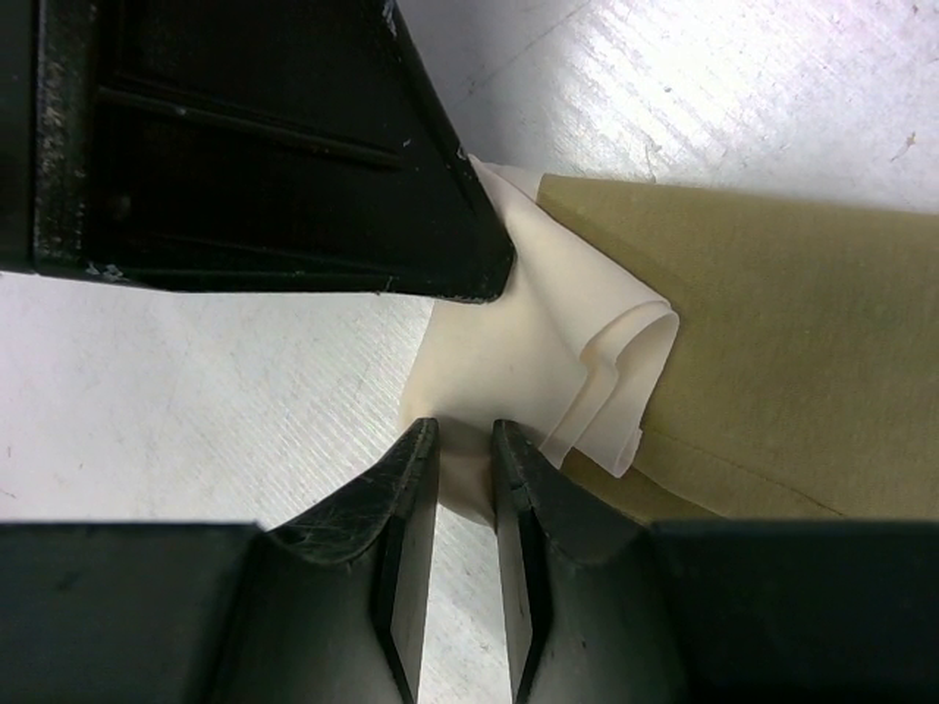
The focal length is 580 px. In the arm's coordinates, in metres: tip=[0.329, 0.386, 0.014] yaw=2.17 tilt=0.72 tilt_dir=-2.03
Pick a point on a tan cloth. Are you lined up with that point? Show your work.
Tan cloth: at (794, 407)
Going straight down, the gripper lands at: (455, 422)
Gap right in the image ≈ 0.076 m
Gap up in the image ≈ 0.014 m
Image right, in the arm's axes = (cos(yaw), sin(yaw)) = (cos(2.17), sin(2.17)) = (-0.564, 0.826)
Image up, in the arm's axes = (-sin(yaw), cos(yaw)) = (-0.826, -0.564)
Move = gap right · image right + gap up · image up = 0.076 · (-0.564, 0.826) + 0.014 · (-0.826, -0.564) = (-0.054, 0.055) m
New position = tip + move = (0.329, 0.386) + (-0.054, 0.055) = (0.275, 0.441) m
Distance to move = √((-0.054)² + 0.055²) = 0.077 m
Lined up (within 0.02 m)? 0.077 ≥ 0.02, so no
